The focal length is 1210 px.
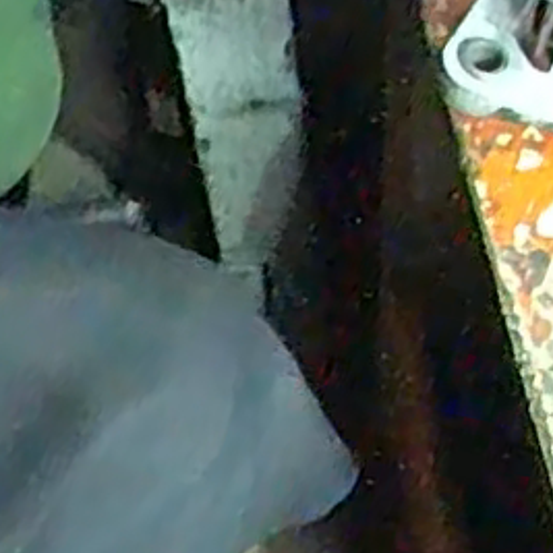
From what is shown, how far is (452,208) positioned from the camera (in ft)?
2.30

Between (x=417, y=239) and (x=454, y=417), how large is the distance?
5.13 inches

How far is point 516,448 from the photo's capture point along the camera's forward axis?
2.527 feet

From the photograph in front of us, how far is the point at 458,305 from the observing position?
29.41 inches

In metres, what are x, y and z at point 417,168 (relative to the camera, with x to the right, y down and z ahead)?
(0.081, -0.062, 0.689)

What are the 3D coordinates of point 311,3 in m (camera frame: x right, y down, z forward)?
(0.018, -0.139, 0.608)

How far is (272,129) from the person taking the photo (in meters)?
0.69

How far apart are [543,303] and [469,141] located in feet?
0.24

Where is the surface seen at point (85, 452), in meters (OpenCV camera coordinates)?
(-0.051, 0.047, 0.335)

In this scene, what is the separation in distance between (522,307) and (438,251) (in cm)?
32.6

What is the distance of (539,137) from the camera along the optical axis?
444 mm

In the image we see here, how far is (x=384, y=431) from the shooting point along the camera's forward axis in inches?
31.40

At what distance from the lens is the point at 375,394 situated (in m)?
0.79

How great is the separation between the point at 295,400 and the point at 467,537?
34.9cm

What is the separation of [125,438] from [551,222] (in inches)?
6.74

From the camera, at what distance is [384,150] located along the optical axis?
687mm

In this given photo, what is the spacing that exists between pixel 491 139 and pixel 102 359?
181mm

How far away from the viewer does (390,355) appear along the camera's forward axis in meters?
0.78
